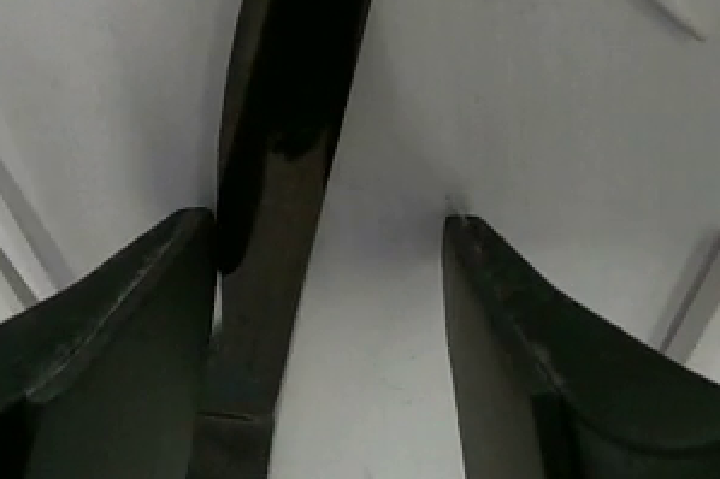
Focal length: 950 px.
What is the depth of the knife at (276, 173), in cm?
13.6
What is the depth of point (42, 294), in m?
0.161
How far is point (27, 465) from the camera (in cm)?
6.7
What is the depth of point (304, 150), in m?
0.138
